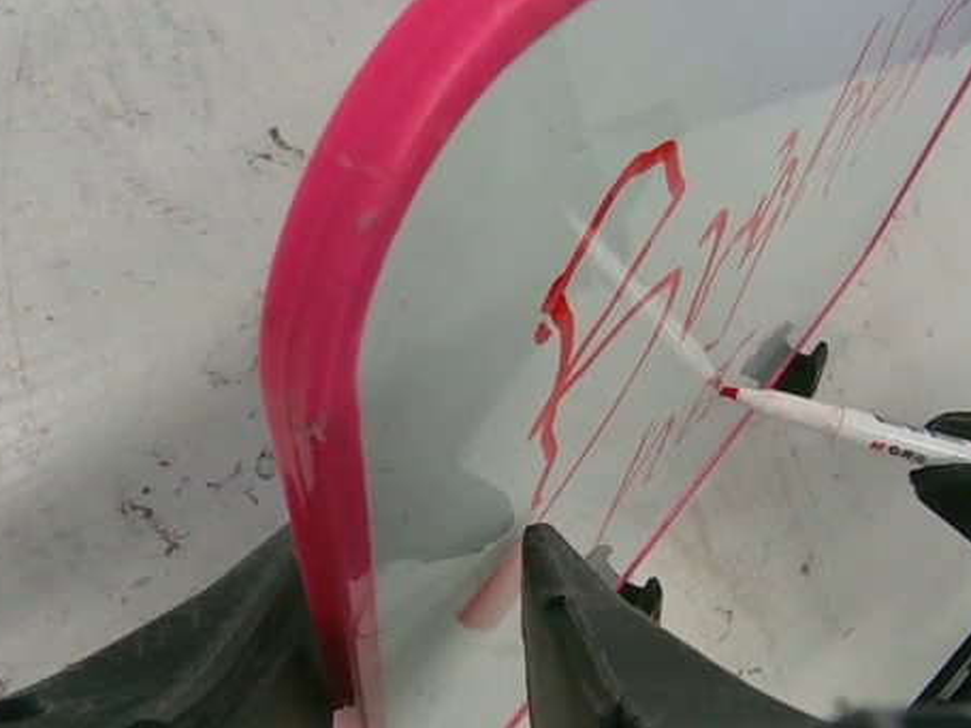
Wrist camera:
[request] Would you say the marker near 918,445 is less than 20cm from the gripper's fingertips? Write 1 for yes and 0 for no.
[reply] 1
